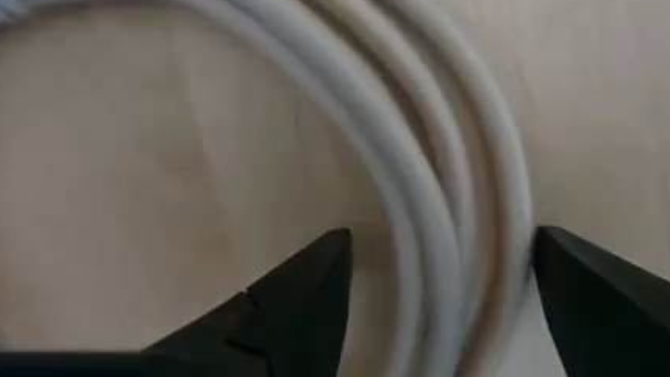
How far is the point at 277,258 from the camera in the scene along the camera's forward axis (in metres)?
0.117

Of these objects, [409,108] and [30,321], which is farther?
[30,321]

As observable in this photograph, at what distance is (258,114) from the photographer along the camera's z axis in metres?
0.111

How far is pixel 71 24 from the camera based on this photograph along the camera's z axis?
11.1cm

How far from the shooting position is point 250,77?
0.358 ft

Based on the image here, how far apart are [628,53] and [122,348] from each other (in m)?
0.131

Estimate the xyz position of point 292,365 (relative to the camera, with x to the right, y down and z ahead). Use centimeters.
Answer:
(-0.5, 2.3, 6.8)

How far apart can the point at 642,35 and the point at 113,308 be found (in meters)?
0.133

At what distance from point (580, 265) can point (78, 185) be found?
0.346ft

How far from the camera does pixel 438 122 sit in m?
0.102

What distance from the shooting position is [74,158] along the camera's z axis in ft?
0.386

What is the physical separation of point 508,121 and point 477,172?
0.013 metres

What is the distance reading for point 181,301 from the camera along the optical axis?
0.402ft

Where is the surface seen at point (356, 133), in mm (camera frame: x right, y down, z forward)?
(5, -11, 102)

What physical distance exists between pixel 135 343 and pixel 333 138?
0.067 m

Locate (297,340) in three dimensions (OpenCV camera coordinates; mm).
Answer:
(-5, 20, 70)

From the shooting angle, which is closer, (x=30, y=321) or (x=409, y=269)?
(x=409, y=269)

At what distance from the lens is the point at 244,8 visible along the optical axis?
10.0cm

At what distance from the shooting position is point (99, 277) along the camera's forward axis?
12.4cm

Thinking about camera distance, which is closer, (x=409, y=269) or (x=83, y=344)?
(x=409, y=269)

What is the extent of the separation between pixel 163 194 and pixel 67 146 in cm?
2.3
